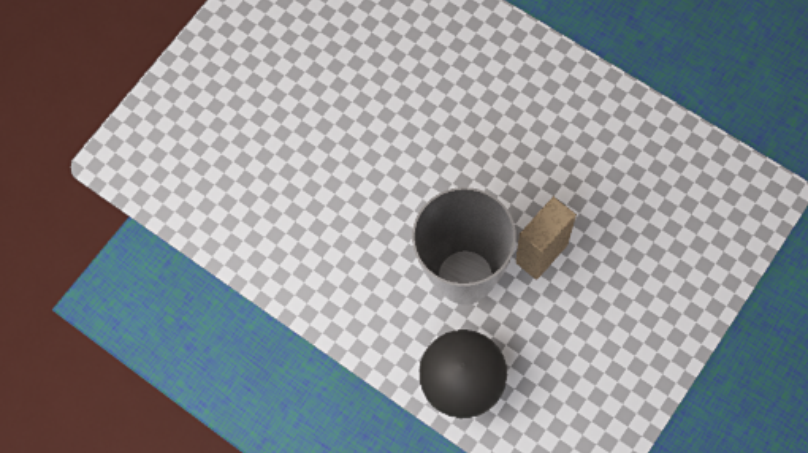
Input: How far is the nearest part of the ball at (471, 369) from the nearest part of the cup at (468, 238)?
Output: 2.4 centimeters
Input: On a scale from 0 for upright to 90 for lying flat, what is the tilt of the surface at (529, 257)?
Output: 0°
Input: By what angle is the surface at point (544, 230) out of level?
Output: 0°
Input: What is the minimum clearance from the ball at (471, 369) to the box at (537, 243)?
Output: 7.2 centimeters
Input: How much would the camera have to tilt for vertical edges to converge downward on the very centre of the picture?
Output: 19°
